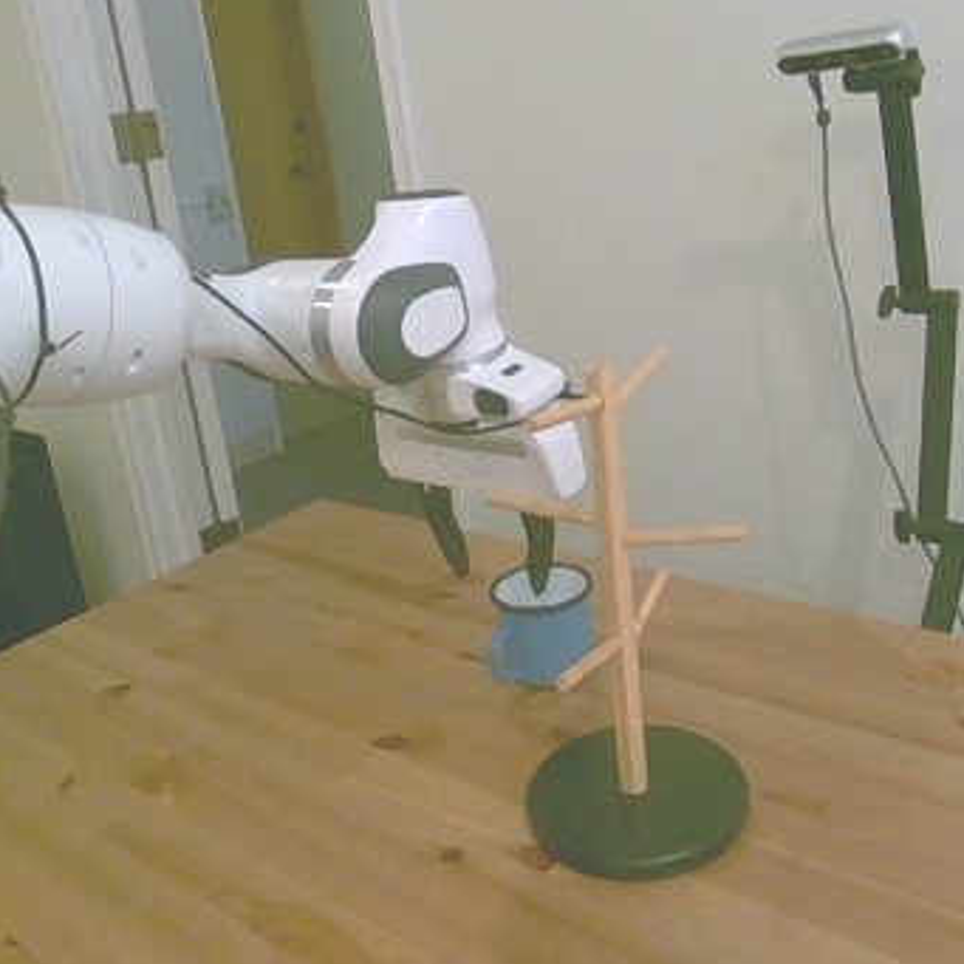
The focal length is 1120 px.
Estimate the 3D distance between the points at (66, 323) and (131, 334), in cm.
3.6
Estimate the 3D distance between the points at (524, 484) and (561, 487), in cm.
3.7
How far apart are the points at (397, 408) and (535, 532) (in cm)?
15.8
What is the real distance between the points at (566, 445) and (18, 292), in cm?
44.6
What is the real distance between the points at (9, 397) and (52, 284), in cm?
6.2
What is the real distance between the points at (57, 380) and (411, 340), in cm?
26.7
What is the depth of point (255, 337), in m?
0.826
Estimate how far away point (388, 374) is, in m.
0.785
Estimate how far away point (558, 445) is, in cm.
86.3
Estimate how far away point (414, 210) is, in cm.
82.6
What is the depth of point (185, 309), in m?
0.620
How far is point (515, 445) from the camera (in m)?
0.885
